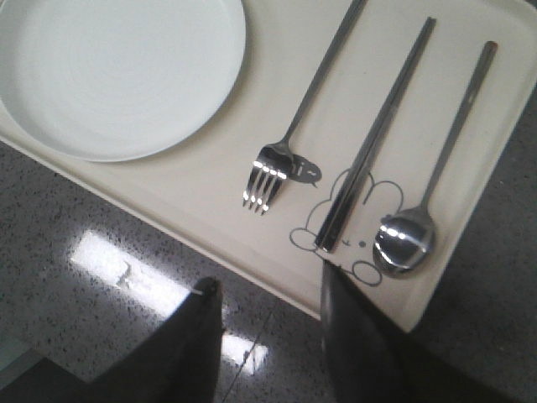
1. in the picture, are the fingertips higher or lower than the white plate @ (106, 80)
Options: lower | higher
lower
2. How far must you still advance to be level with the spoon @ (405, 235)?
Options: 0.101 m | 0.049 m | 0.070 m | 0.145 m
0.145 m
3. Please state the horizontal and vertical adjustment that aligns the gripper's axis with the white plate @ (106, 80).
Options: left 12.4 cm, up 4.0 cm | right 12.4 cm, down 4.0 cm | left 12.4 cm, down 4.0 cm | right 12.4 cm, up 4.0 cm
left 12.4 cm, up 4.0 cm
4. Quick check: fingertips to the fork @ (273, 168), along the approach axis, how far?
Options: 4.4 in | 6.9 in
6.9 in
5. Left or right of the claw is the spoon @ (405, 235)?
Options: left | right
right
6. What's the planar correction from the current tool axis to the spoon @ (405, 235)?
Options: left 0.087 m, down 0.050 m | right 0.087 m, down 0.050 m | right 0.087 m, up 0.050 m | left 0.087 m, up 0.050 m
right 0.087 m, down 0.050 m
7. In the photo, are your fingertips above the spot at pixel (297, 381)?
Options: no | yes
yes
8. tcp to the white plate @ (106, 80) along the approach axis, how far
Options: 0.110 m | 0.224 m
0.224 m
